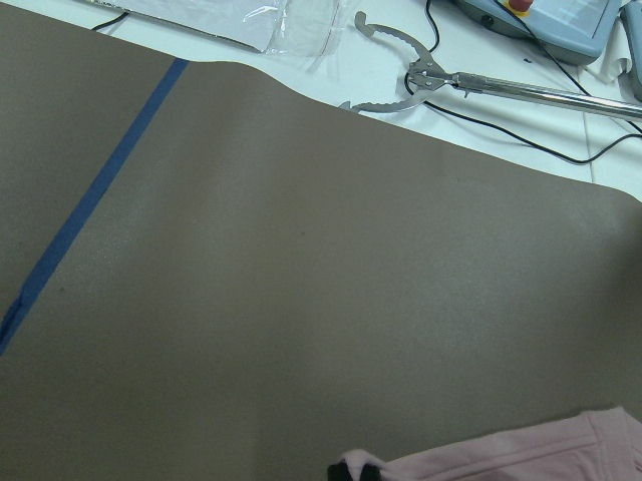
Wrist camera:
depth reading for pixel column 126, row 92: 0.313 meters
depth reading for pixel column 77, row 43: 0.328 meters
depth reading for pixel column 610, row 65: 0.630 meters
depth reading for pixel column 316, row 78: 0.520 meters
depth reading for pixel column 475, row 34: 0.627 meters
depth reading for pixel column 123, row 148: 0.288 meters
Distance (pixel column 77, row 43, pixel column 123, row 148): 0.104 meters
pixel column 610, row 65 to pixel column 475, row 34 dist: 0.189 meters
